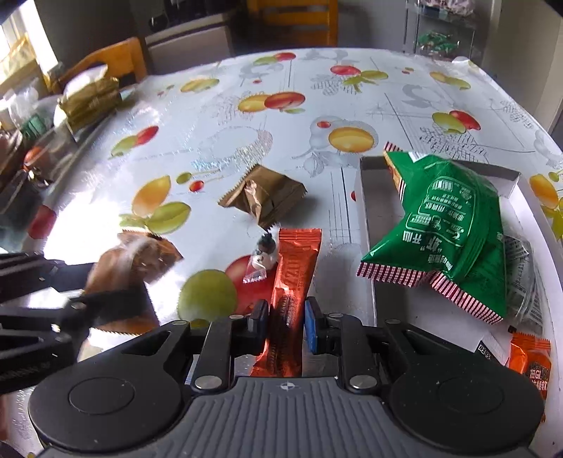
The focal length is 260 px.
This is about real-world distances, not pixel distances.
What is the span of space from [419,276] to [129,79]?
0.796m

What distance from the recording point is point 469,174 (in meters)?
0.140

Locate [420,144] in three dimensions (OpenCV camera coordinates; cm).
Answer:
(16.1, -11.8, 27.2)

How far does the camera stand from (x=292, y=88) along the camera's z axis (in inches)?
14.58

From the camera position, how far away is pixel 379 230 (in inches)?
8.24

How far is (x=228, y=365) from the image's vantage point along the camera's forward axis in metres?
0.064

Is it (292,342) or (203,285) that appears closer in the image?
(292,342)

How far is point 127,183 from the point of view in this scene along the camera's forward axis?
0.295 m

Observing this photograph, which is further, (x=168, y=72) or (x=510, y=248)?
(x=168, y=72)

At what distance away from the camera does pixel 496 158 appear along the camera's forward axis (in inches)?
9.92

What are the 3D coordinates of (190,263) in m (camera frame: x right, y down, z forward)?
(-0.086, 0.019, 0.220)

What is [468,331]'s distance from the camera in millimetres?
155

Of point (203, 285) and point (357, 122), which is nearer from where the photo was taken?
point (203, 285)

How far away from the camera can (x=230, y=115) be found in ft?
1.133

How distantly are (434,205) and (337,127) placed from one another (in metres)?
0.210

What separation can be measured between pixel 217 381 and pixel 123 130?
1.617 ft

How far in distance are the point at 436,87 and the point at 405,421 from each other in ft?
1.668
